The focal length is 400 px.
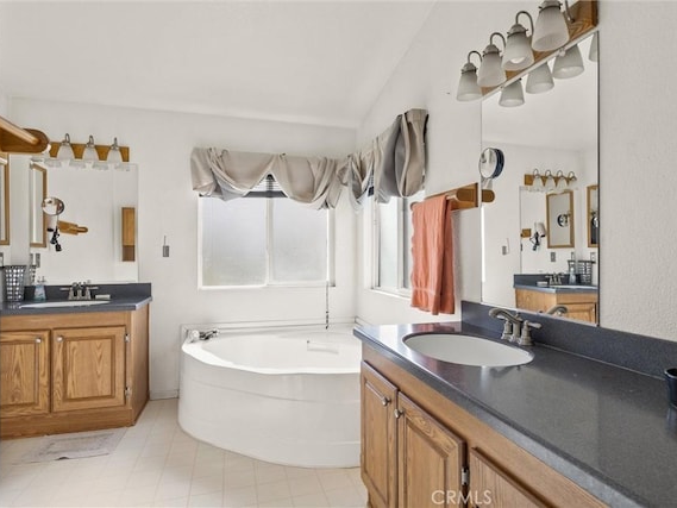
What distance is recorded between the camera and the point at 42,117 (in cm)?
329

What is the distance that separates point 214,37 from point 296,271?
6.90ft

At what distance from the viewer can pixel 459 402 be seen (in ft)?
3.47

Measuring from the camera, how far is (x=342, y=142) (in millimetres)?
3904

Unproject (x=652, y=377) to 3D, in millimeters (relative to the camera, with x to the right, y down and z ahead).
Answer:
(881, 347, 1081)

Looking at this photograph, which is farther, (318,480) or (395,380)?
(318,480)

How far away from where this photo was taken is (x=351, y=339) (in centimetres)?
346

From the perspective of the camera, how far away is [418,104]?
2512 mm

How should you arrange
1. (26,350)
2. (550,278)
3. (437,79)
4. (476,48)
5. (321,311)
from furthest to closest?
1. (321,311)
2. (26,350)
3. (437,79)
4. (476,48)
5. (550,278)

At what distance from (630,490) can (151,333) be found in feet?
11.7

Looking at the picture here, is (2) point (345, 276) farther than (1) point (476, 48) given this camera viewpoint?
Yes

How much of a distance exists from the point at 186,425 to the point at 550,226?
8.72ft

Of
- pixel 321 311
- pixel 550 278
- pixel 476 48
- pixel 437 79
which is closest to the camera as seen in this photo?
pixel 550 278

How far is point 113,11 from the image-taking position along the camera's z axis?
2314mm

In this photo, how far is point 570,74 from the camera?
1401mm

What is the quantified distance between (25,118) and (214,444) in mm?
2920

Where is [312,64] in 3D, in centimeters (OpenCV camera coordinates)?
(-18, -135, 285)

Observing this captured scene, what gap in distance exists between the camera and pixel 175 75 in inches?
118

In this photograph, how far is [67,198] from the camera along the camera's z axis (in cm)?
336

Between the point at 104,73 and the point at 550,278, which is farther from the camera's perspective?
the point at 104,73

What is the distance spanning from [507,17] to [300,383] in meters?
2.16

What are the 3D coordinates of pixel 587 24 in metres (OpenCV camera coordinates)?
(0.83, -0.76, 1.29)

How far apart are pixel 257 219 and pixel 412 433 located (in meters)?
2.81
